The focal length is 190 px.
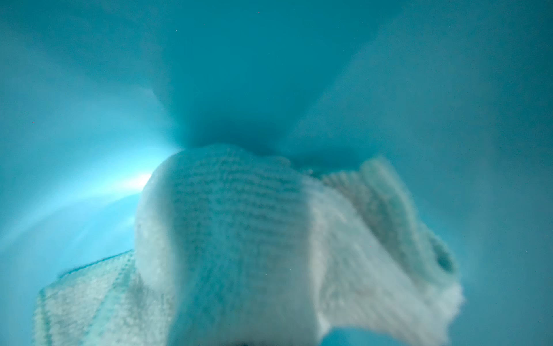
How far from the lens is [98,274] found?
92 millimetres

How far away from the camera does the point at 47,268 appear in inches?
3.60

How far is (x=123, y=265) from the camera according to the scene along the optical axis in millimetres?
87

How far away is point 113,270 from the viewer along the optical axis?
9.0 centimetres

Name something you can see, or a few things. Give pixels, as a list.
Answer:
- blue inner wall (269, 75)
- white knitted cloth (239, 225)

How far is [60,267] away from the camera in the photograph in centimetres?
9.3

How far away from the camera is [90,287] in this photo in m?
0.09

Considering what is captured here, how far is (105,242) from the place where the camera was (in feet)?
0.31

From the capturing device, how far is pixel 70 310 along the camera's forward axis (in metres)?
0.09
